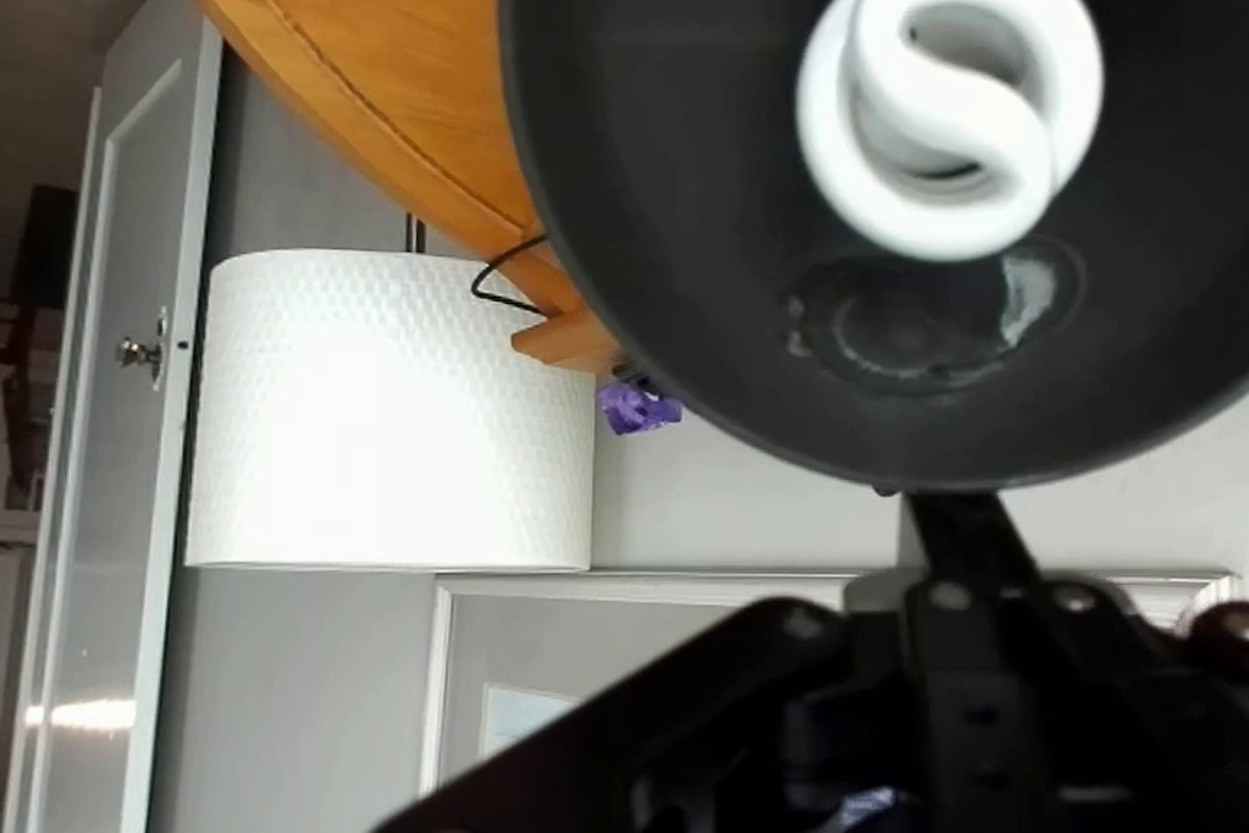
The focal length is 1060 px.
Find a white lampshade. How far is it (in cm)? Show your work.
Pixel: (389, 433)
Edge pixels: (388, 569), (396, 254)
Size in pixels = sqrt((396 - 388)**2 + (569 - 254)**2) = 315 px
Physical size ~ 23.1 cm
Distance = focal length * physical size / size in pixels = 1060 * 23.1 / 315 = 77.7 cm
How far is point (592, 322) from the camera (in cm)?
56.6
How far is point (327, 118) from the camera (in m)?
0.521
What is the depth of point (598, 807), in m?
0.091
